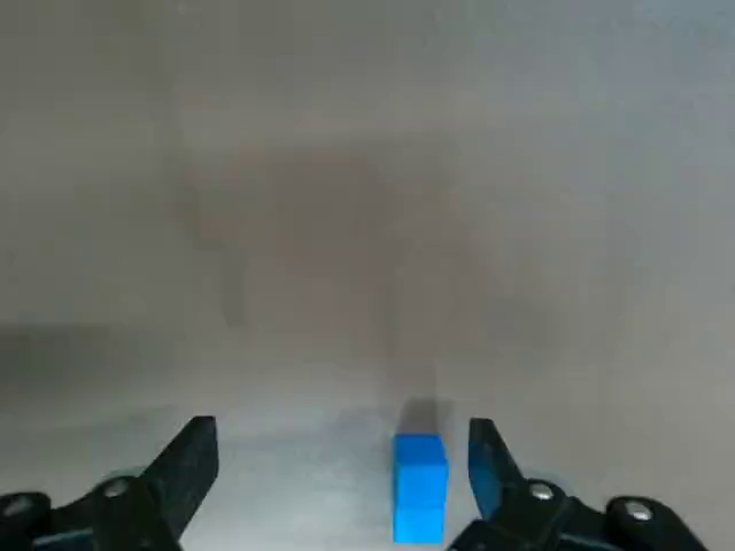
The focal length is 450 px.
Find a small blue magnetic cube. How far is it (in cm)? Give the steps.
Pixel: (419, 462)
Opposite edges: (421, 434), (421, 507)
Size in pixels = 507 − 434 = 73 px
True size ≈ 2.7 cm
Distance = focal length × true size / size in pixels = 450 × 2.7 / 73 = 16.6 cm
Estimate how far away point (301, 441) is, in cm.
18.3
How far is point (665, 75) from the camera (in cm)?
14.7
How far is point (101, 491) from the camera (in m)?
0.096
